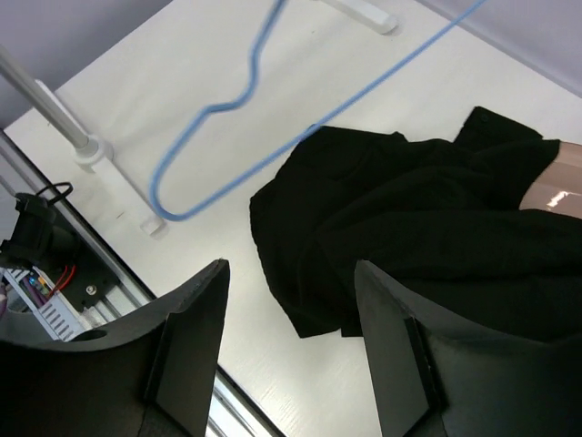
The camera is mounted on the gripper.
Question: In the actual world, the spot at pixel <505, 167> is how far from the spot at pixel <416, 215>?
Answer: roughly 15.3 cm

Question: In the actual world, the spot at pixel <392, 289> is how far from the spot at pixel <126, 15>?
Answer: roughly 80.1 cm

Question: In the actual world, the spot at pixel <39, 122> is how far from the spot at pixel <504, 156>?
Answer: roughly 73.1 cm

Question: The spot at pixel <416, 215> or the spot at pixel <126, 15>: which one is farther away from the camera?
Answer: the spot at pixel <126, 15>

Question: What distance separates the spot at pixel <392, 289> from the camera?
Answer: roughly 10.7 cm

